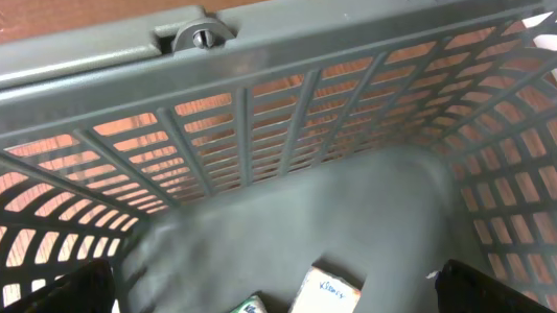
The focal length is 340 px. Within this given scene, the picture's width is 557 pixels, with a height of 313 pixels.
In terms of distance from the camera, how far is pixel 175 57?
0.401 ft

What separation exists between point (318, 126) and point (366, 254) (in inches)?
6.94

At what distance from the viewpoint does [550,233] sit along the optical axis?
279 millimetres

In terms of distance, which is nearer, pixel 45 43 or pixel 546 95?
pixel 45 43

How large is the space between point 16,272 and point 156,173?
0.10 m

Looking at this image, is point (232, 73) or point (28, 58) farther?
point (232, 73)

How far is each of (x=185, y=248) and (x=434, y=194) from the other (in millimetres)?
271

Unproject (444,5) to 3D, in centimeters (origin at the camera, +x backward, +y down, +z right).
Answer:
(-14.4, -6.4, 7.0)

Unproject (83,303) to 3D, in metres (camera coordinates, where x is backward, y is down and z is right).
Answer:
(-0.083, 0.037, -0.049)

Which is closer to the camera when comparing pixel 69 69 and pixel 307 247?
pixel 69 69

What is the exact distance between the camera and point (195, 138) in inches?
7.63

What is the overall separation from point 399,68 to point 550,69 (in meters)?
0.12

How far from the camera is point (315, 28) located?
0.13m

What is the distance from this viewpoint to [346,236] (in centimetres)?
35.4

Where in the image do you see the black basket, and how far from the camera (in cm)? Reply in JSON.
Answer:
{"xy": [249, 128], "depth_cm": 20.6}

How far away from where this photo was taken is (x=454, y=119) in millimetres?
314

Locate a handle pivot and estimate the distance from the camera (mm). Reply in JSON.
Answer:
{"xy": [193, 35], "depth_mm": 119}

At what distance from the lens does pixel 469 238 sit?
0.36 m

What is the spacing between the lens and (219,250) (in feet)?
1.11
